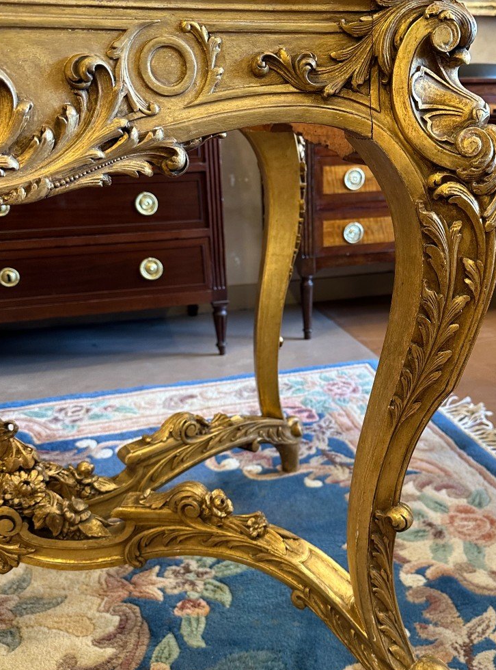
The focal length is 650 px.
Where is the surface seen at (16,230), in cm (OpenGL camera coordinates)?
(-58, 26, -165)

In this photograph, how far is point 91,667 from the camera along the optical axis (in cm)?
71

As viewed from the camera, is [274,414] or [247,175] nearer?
[274,414]

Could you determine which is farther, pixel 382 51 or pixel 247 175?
pixel 247 175

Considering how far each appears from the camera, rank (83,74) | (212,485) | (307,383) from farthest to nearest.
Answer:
(307,383) > (212,485) > (83,74)

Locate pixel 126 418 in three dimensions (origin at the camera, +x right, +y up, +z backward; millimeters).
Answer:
(-263, -182, -1403)

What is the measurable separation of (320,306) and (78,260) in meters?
1.00

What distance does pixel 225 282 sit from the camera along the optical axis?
1839mm

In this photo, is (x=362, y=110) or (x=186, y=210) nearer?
(x=362, y=110)

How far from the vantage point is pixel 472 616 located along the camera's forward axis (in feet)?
2.56

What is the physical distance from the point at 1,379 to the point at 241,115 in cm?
144

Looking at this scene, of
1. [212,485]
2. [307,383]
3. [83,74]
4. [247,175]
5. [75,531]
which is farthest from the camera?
[247,175]

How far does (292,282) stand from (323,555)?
1.80 m

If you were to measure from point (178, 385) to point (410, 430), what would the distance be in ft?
3.59

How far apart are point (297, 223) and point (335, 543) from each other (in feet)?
1.58

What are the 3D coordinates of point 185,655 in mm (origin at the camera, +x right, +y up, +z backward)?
(-71, -366, -728)

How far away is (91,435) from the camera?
1322mm

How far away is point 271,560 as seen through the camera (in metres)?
0.68

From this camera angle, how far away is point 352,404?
144cm

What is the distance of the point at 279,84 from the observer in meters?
0.48

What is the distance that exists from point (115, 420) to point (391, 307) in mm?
955

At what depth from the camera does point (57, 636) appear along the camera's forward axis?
76 cm

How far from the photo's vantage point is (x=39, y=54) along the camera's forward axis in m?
0.42
